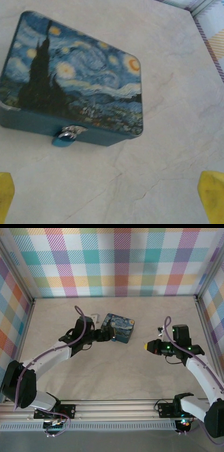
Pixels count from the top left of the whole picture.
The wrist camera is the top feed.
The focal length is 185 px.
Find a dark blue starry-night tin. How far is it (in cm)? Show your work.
Pixel: (73, 78)
Edges: (3, 66), (141, 92)
Apparent span = √((141 - 3)² + (92 - 66)²) = 140 px
True span ≈ 17.3 cm
Depth = focal length · true span / apparent span = 185 · 17.3 / 140 = 22.9 cm
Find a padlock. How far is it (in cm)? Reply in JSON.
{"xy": [65, 137], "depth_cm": 23.4}
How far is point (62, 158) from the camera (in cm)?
25.1
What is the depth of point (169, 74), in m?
0.45
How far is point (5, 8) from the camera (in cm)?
28.7
